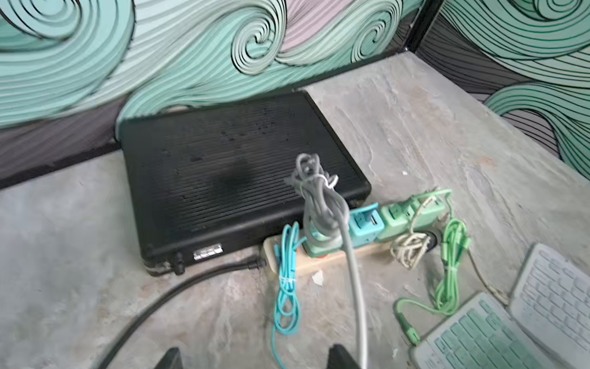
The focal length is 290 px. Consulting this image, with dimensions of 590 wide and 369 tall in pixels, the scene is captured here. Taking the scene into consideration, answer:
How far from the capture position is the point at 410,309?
37.8 centimetres

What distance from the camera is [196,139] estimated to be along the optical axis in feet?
1.218

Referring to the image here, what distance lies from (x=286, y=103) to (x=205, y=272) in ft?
0.867

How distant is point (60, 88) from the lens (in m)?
0.346

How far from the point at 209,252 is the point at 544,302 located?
1.452 feet

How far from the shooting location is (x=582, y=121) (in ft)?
2.128

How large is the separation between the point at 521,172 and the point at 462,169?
116 millimetres

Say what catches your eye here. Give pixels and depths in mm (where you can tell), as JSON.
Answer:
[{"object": "power strip", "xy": [330, 259], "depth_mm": 367}, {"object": "thick black cable", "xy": [133, 327]}]

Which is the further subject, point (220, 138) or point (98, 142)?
point (98, 142)

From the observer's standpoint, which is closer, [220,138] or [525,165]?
[220,138]

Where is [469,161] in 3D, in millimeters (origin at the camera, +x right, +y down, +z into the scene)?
(309, -37, 570)

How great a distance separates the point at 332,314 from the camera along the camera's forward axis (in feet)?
1.147

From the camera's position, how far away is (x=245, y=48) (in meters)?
0.502

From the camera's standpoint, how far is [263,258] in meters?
0.359

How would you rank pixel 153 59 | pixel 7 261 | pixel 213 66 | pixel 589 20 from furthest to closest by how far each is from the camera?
pixel 589 20 > pixel 213 66 > pixel 153 59 > pixel 7 261

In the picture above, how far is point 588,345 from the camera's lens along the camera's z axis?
406 mm

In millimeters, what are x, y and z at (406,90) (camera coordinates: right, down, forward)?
(234, -189, 665)

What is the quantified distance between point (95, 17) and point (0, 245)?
282 mm
